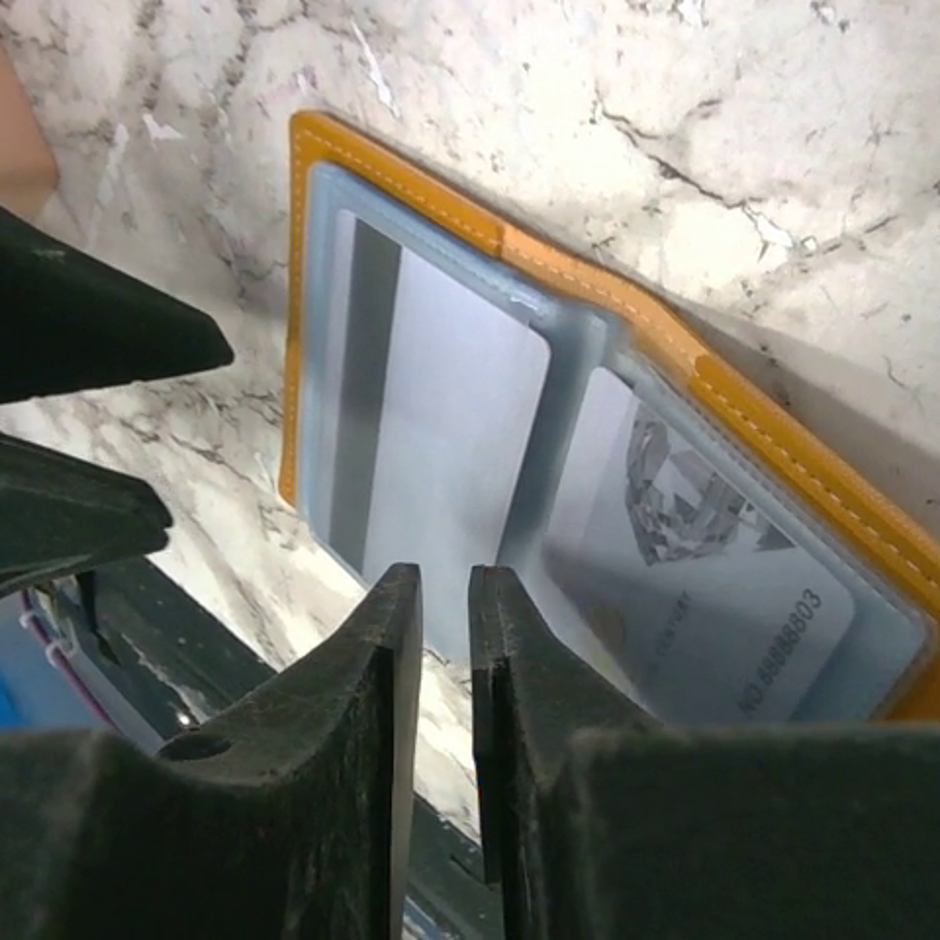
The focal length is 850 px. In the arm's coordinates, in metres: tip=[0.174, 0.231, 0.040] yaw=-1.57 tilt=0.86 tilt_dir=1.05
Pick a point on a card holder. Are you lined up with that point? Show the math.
Card holder: at (531, 431)
Spot straight below the gripper: (513, 544)
Offset right in the image ≈ 0.005 m
Offset up in the image ≈ 0.025 m
Image right, in the arm's axes = (cos(yaw), sin(yaw)) = (cos(-1.57), sin(-1.57)) = (0.001, -1.000)
Image up, in the arm's axes = (-sin(yaw), cos(yaw)) = (1.000, 0.001)
Move = offset right × image right + offset up × image up = 0.005 × (0.001, -1.000) + 0.025 × (1.000, 0.001) = (0.025, -0.005) m
Goal = tip + move = (0.174, 0.231) + (0.025, -0.005) = (0.199, 0.226) m
Distance to move = √(0.025² + (-0.005)²) = 0.025 m
Lined up (within 0.02 m)? 0.025 ≥ 0.02, so no
